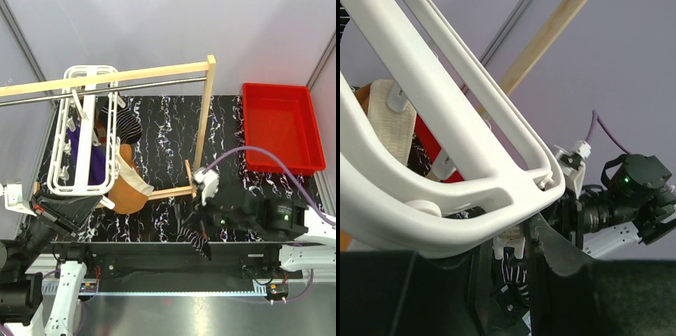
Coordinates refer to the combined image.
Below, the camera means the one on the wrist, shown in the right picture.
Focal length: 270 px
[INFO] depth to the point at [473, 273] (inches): 3
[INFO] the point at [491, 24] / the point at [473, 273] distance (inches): 42
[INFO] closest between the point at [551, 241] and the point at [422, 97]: point at [551, 241]
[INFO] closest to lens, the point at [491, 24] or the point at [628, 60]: point at [628, 60]
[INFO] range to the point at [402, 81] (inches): 5
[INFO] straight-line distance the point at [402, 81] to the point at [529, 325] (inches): 26
